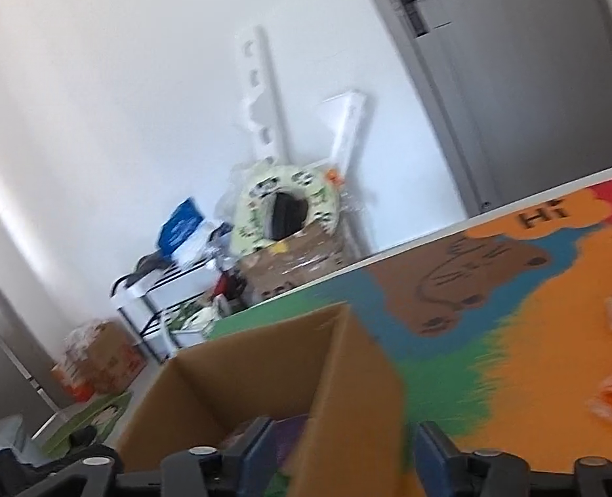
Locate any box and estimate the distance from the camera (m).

(349, 379), 0.25 m

